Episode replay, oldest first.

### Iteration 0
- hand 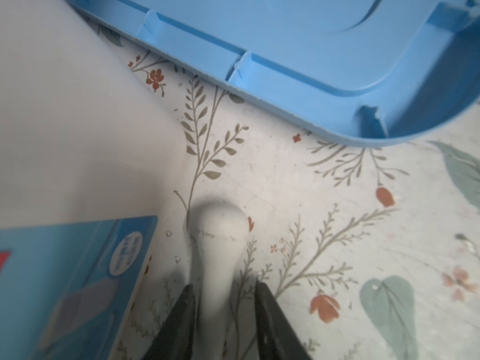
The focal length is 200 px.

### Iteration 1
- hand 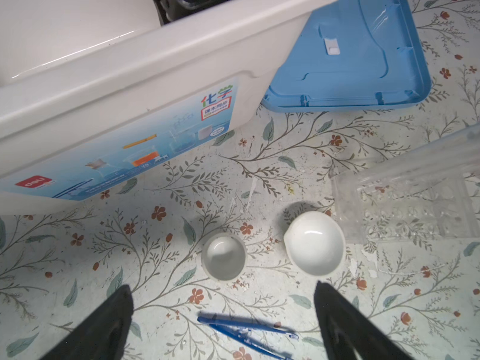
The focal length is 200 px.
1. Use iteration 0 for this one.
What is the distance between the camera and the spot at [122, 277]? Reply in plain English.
The spot at [122, 277] sits about 3.3 in away.
